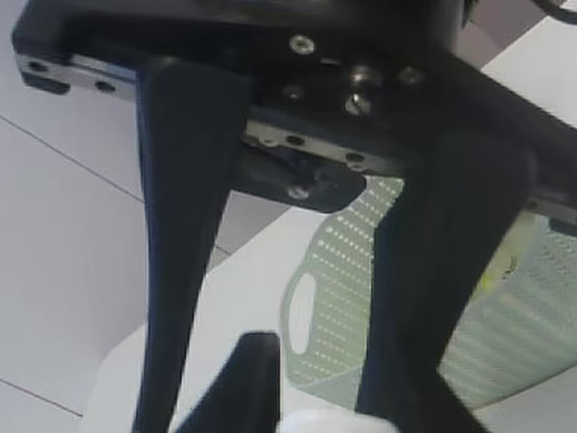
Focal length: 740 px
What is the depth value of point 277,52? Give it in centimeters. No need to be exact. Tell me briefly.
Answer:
In this image, the depth of point 277,52 is roughly 15cm.
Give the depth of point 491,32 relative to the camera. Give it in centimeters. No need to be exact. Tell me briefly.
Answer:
The depth of point 491,32 is 162cm.
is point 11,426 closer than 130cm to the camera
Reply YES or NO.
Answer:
YES.
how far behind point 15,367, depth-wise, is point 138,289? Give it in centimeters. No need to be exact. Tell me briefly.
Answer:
With point 15,367 set to zero depth, point 138,289 sits at 18cm.
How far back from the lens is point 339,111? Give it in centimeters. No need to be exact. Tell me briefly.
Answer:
The z-distance from the camera to point 339,111 is 16cm.
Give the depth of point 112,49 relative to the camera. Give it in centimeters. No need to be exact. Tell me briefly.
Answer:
The distance from the camera to point 112,49 is 15cm.
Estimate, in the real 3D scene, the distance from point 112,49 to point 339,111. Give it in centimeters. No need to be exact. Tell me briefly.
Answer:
The segment joining point 112,49 and point 339,111 has a length of 5cm.
